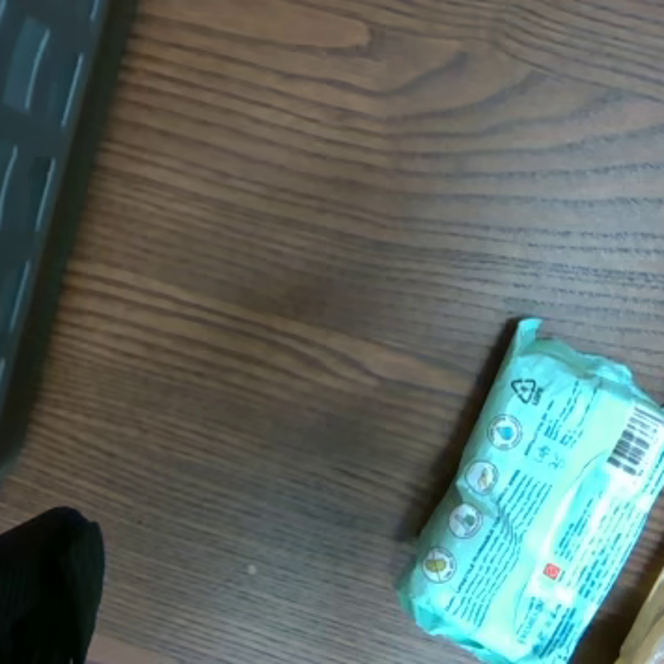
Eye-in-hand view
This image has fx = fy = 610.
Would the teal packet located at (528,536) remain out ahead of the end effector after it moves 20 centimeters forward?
No.
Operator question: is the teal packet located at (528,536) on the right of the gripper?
Yes.
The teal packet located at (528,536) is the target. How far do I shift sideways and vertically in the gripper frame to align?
Right by 5.3 centimeters and down by 9.8 centimeters.
